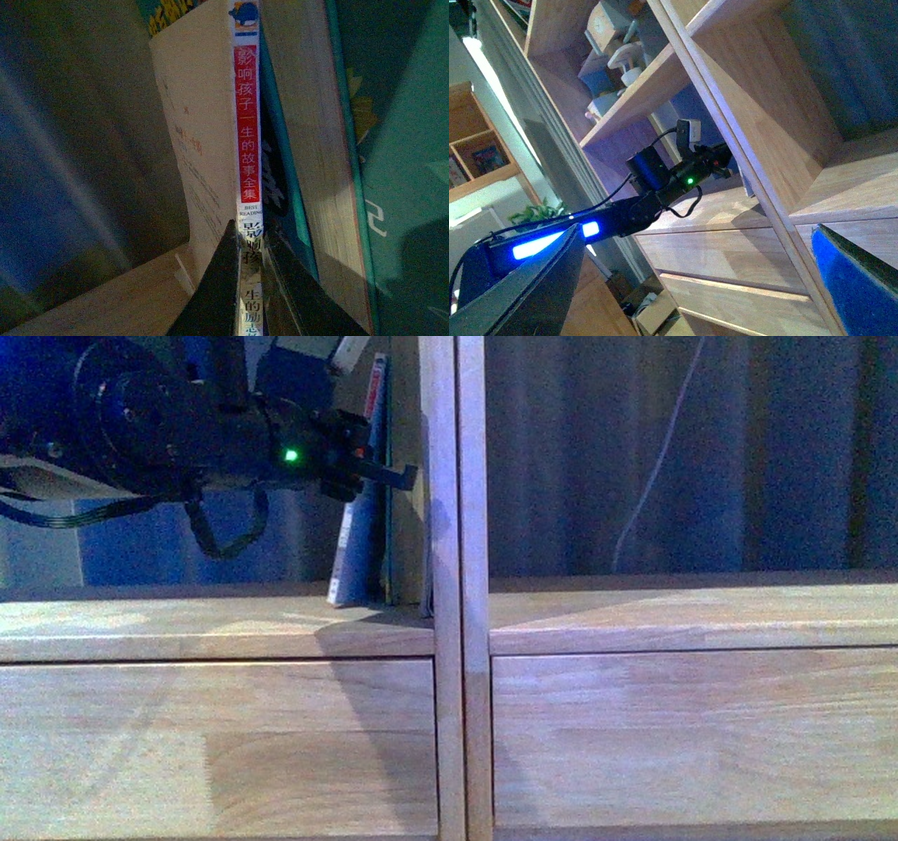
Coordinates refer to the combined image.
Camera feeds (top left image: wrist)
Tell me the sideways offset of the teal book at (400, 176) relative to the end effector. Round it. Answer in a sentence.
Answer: The side-to-side move that centers the gripper on the teal book at (400, 176) is 5 cm right.
